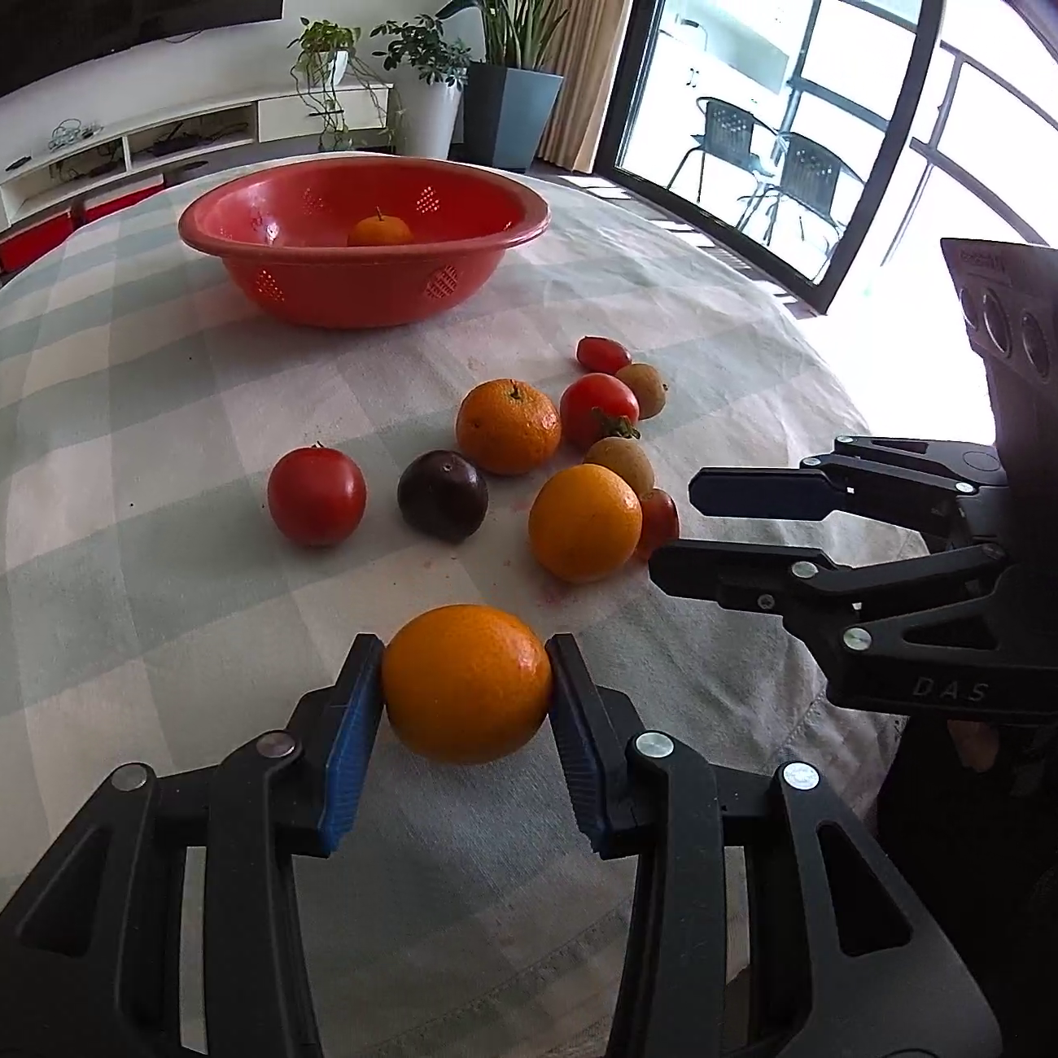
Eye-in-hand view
What depth would a depth sensor at the camera report for the big orange at pixel (467, 674)? [metres] Number only.
Answer:
0.097
What width must the gripper clear to close on the big orange at pixel (467, 674)? [metres] Number only.
Answer:
0.036
How far does the red bowl at pixel (277, 225) sit from the big orange at pixel (467, 674)? [metres] Number only.
Answer:
0.300
